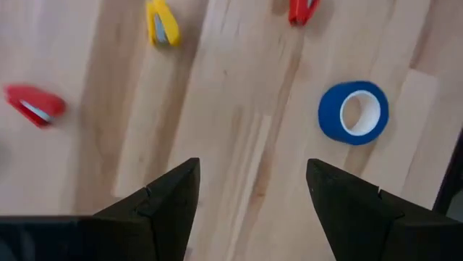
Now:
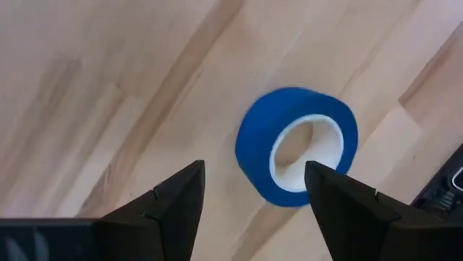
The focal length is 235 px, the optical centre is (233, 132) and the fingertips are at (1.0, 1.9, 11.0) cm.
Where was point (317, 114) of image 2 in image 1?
[358, 90]
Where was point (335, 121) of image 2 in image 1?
[368, 92]
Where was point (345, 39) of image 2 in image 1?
[357, 49]
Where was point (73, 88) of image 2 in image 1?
[243, 119]
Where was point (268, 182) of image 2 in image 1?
[344, 133]
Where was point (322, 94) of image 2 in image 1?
[357, 81]
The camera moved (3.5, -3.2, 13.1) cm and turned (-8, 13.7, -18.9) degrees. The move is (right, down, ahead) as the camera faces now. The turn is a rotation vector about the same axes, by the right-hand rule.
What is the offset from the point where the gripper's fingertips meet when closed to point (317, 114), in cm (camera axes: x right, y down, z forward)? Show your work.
Same point in image 1: (358, 90)
Lens distortion: small
Without the rotation = (358, 90) rotated by (8, -13.7, 18.9) degrees = (307, 93)
Parallax in y = 93 − 114 = -21 px
Pixels from centre = 93 − 132 = -39 px
Depth = (focal length × move down − pixels from centre × move ahead) ÷ parallax = (235 × (-3.2) − (-39) × 13.1) ÷ (-21) = (-752 − (-510.9)) ÷ (-21) = -241.1 ÷ (-21) = 11.5 cm
Right of the camera = (x − centre x) × depth ÷ focal length = (317 − 233) × 11.5 ÷ 235 = 4.1 cm
Down from the camera = (y − centre y) × depth ÷ focal length = (114 − 132) × 11.5 ÷ 235 = -0.9 cm
Offset = (right, down, depth) − fingertips = (4.1, -0.9, 11.5) − (1.0, 1.9, 11.0) = (3.1, -2.8, 0.5) cm
Between the fingers? no
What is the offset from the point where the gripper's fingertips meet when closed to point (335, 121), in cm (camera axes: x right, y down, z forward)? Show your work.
Same point in image 1: (368, 92)
Lens distortion: small
Without the rotation = (368, 92) rotated by (8, -13.7, 18.9) degrees = (314, 98)
Parallax in y = 98 − 121 = -23 px
Pixels from centre = 98 − 132 = -34 px
Depth = (focal length × move down − pixels from centre × move ahead) ÷ parallax = (235 × (-3.2) − (-34) × 13.1) ÷ (-23) = (-752 − (-445.4)) ÷ (-23) = -306.6 ÷ (-23) = 13.3 cm
Right of the camera = (x − centre x) × depth ÷ focal length = (335 − 233) × 13.3 ÷ 235 = 5.8 cm
Down from the camera = (y − centre y) × depth ÷ focal length = (121 − 132) × 13.3 ÷ 235 = -0.6 cm
Offset = (right, down, depth) − fingertips = (5.8, -0.6, 13.3) − (1.0, 1.9, 11.0) = (4.8, -2.5, 2.3) cm
Between the fingers? no
